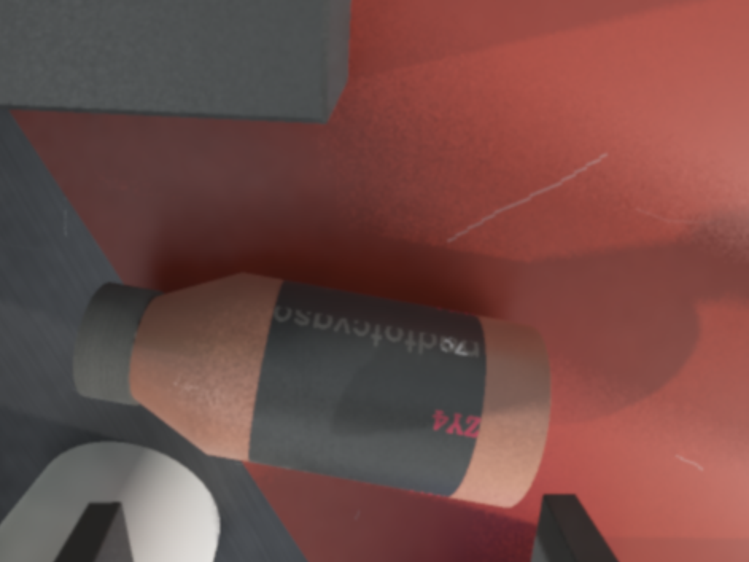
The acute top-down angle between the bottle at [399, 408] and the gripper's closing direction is 10 degrees.
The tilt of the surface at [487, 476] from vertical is 83 degrees.
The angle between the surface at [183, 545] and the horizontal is 88 degrees.
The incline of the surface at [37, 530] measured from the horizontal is 89 degrees.
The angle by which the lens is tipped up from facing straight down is 23 degrees.
